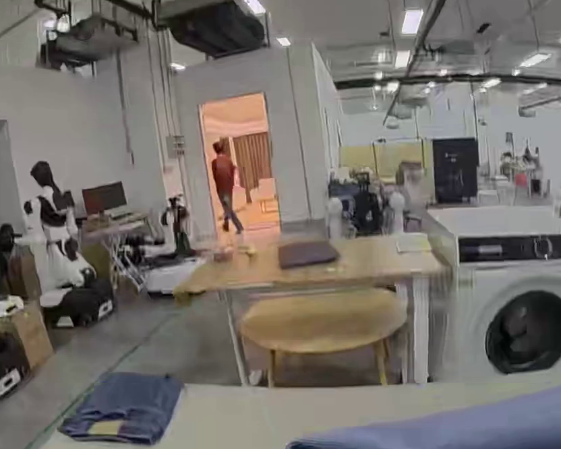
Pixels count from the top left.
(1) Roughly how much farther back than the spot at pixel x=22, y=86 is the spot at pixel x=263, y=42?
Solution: 5.9 ft
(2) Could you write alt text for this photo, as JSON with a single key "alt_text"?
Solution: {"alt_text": "Indoor robotics workspace with a wooden table, a front-loading washing machine, folded cloth in the foreground and a person near a warmly lit doorway."}
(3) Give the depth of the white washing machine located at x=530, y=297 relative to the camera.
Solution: 3.5 ft
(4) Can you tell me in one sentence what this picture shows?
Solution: A large workshop-like indoor space with robots and equipment on the left, a wooden table in the middle, a white washing machine on the right, folded fabric in the foreground, and a person walking by a brightly lit doorway.
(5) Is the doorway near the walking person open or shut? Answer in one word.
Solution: Open
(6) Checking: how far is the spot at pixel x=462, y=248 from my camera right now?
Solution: 3.6 ft
